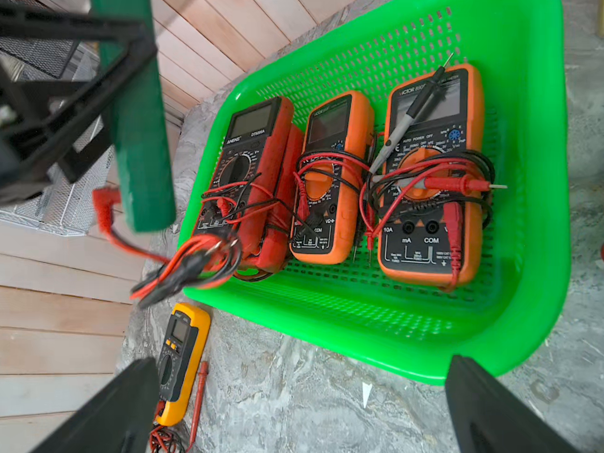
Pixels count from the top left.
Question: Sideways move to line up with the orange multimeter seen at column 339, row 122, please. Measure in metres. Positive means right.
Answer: 0.035

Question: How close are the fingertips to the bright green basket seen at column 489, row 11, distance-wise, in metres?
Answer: 0.268

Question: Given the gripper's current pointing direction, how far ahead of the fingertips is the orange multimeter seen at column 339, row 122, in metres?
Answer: 0.276

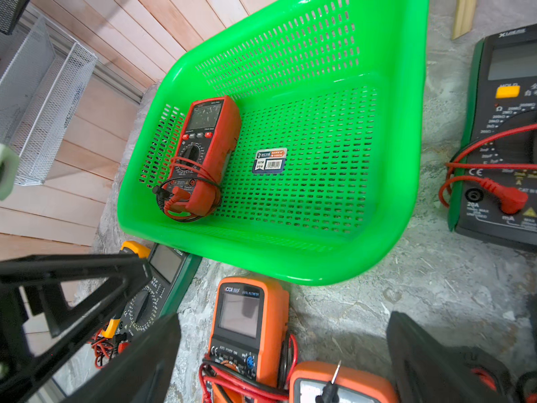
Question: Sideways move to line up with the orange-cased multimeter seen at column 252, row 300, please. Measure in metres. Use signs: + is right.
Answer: -0.033

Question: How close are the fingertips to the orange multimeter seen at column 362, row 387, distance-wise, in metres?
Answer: 0.108

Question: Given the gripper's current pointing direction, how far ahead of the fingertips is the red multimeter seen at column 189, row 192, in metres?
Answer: 0.211

